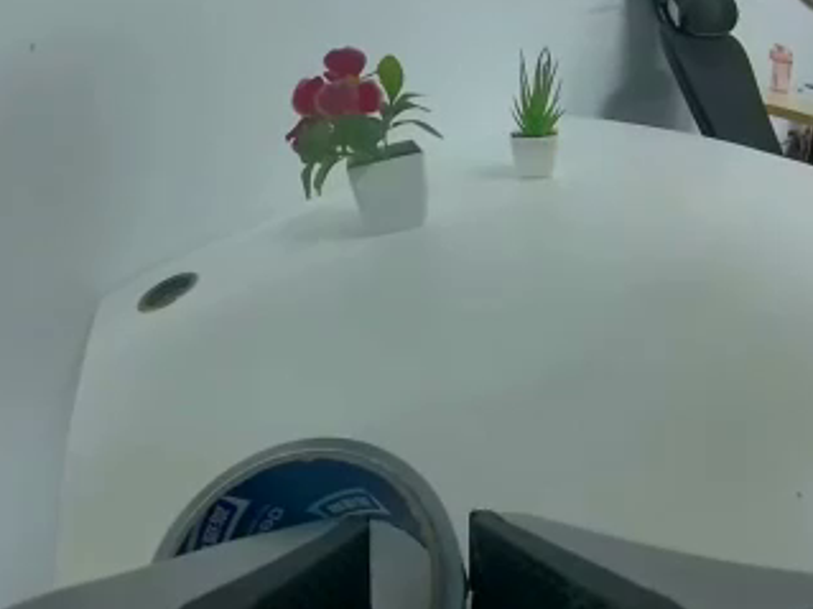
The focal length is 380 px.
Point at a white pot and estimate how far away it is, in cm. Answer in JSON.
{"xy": [391, 189], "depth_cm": 31.6}
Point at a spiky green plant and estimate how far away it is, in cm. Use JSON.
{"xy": [536, 90], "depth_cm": 35.0}
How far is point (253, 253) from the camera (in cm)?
37.8
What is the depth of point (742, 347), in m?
0.170
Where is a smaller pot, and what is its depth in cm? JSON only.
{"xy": [536, 156], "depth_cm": 37.5}
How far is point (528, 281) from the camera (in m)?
0.250
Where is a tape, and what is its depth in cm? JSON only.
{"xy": [276, 510], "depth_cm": 11.7}
